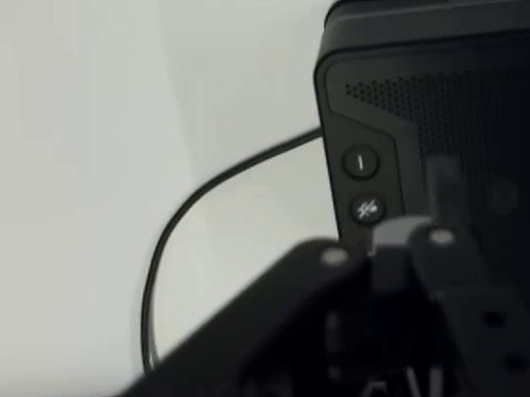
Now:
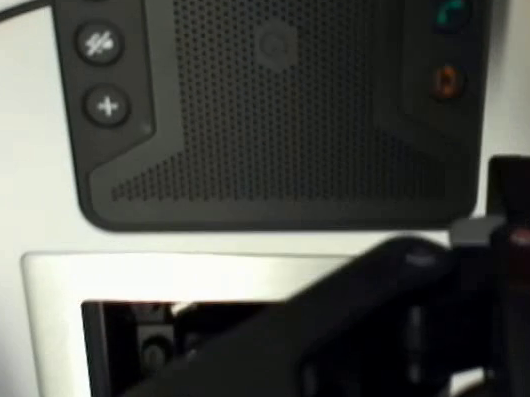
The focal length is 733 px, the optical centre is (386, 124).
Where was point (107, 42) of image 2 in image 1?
[373, 207]
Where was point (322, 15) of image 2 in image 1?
out of view
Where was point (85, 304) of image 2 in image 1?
hidden
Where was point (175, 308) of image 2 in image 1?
hidden
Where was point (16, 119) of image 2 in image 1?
[265, 237]
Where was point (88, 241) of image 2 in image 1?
hidden
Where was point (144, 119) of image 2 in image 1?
hidden
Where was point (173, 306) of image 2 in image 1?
hidden
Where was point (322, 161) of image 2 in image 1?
out of view
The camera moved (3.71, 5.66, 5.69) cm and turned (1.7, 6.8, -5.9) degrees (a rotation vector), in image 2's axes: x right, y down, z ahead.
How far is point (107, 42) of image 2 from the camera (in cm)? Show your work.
Same point in image 1: (373, 207)
Lens distortion: small
Without the rotation = (373, 207) rotated by (-1.7, -6.8, 5.9) degrees = (276, 224)
Disparity in y = 224 - 42 = 182 px
Pixels from centre = 224 - 124 = 100 px
Depth = (focal length * move down - pixels from centre * move ahead) / disparity = (733 * 5.66 - 100 * 5.69) / 182 = (4148.78 - 569) / 182 = 3579.78 / 182 = 19.7 cm
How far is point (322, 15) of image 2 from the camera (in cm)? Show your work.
Same point in image 1: out of view, so can't triangulate
Depth by eye ~ 20.0 cm
